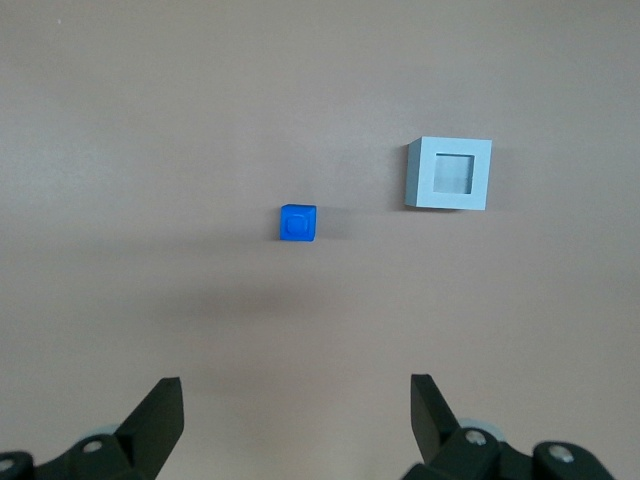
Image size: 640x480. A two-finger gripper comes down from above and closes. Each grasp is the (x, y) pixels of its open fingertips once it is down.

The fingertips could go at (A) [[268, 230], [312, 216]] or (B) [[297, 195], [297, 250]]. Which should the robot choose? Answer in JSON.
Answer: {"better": "B", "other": "finger_hits_object"}

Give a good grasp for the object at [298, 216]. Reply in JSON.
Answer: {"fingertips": [[275, 223], [323, 223]]}

